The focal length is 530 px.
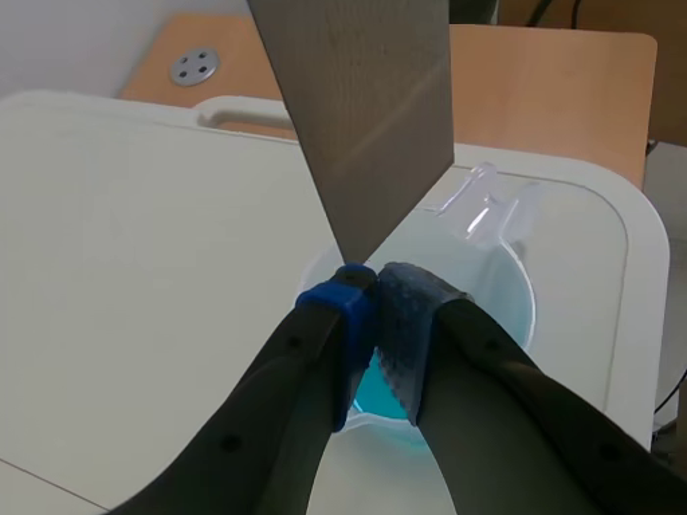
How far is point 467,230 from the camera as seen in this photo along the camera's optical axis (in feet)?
0.771

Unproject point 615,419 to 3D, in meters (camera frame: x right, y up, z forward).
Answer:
(0.131, -0.078, 0.254)

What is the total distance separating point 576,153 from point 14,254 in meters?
0.562

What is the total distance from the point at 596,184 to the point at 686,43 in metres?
0.656

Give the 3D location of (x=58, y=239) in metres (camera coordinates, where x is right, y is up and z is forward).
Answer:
(-0.210, 0.013, 0.381)

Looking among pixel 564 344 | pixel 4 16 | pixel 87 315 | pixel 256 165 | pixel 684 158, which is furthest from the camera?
pixel 684 158

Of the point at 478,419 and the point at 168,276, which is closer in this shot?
the point at 478,419

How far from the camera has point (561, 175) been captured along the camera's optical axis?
0.326 m

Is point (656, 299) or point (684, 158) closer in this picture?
point (656, 299)

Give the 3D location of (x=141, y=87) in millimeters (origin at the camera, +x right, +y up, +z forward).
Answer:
(-306, 257, 795)

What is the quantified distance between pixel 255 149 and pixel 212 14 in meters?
0.680

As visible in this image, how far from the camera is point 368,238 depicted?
14.7cm

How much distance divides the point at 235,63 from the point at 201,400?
61.0 centimetres

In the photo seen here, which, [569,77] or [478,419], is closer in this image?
[478,419]

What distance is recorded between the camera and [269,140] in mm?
390

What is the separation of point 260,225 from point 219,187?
0.050m

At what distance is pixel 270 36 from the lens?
86 mm

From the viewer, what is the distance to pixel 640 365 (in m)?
0.263

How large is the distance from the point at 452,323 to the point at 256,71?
73.7 centimetres

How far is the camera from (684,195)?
1.291 m

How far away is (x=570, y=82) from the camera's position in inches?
25.32

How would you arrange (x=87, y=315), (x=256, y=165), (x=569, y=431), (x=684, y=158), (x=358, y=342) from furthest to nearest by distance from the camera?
(x=684, y=158) > (x=256, y=165) > (x=87, y=315) > (x=358, y=342) > (x=569, y=431)

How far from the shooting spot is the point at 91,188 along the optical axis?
0.400 meters
